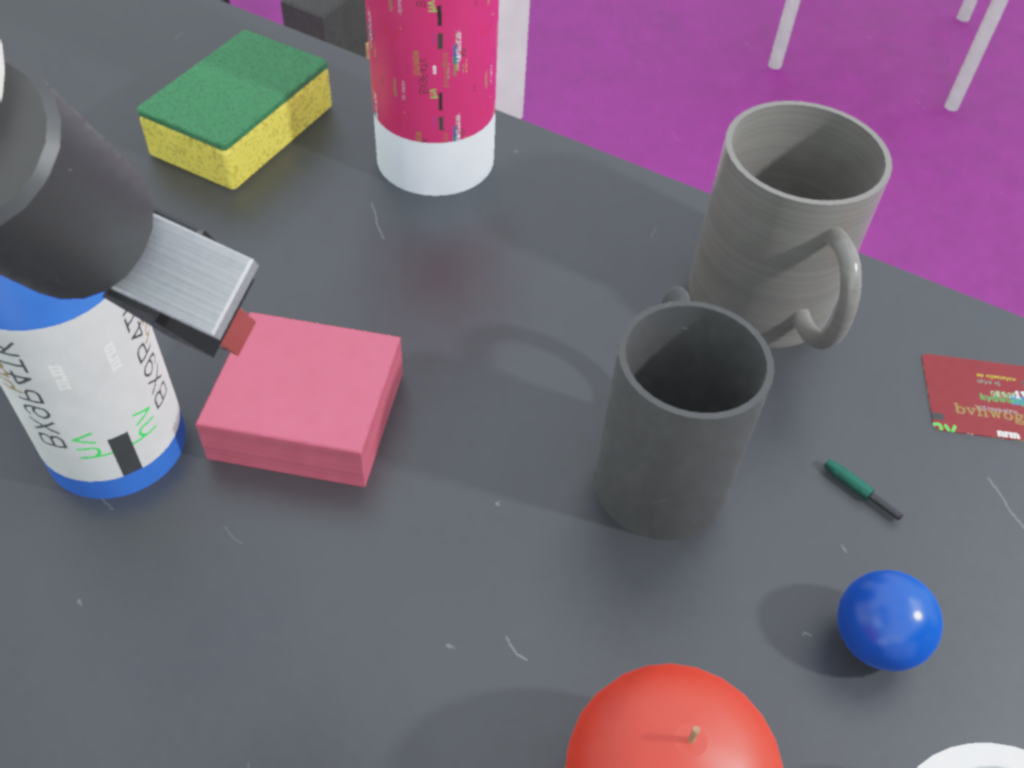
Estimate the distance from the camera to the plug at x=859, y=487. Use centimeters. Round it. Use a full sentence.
From the viewpoint of this photo, the plug at x=859, y=487 is 49 centimeters away.
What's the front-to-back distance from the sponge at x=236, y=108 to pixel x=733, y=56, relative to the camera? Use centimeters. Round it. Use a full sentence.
How much farther pixel x=733, y=56 is than the sponge at x=236, y=108 from the camera: 158 centimeters.
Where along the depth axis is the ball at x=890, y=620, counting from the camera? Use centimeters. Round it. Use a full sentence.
The distance between the lens and the ball at x=890, y=620 is 41 centimeters.
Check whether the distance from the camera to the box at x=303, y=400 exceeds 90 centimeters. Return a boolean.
false
